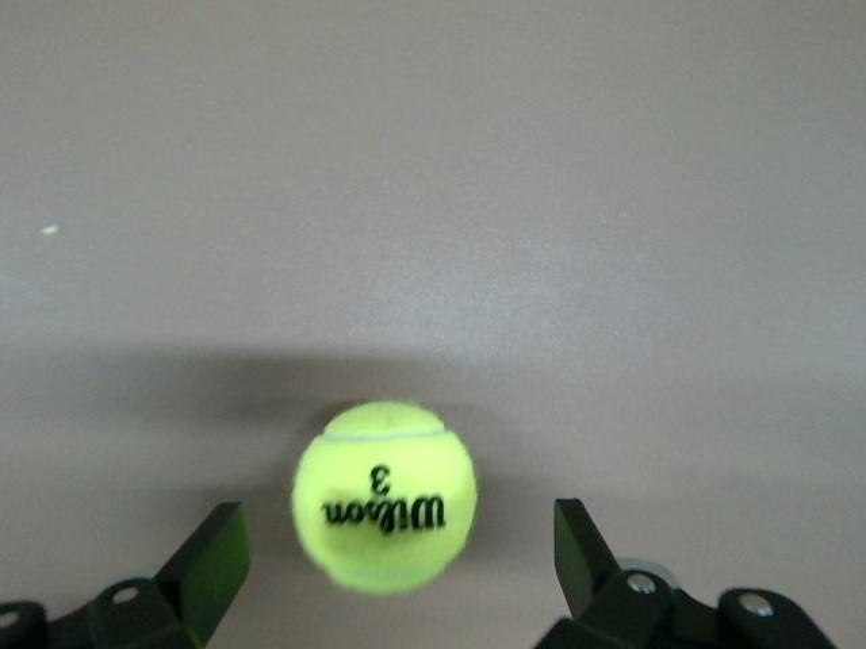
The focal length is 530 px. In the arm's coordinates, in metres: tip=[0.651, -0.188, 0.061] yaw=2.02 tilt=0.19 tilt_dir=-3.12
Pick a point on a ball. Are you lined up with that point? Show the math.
Ball: at (386, 496)
Going straight down, the gripper lands at: (401, 512)
Error right in the image ≈ -0.005 m
Error up in the image ≈ 0.004 m
Image right, in the arm's axes = (cos(yaw), sin(yaw)) = (cos(2.02), sin(2.02)) = (-0.434, 0.901)
Image up, in the arm's axes = (-sin(yaw), cos(yaw)) = (-0.901, -0.434)
Move = error right × image right + error up × image up = -0.005 × (-0.434, 0.901) + 0.004 × (-0.901, -0.434) = (-0.001, -0.006) m
Goal = tip + move = (0.651, -0.188) + (-0.001, -0.006) = (0.650, -0.194) m
Distance to move = √((-0.001)² + (-0.006)²) = 0.006 m
Lined up (within 0.02 m)? 0.006 < 0.02, so yes
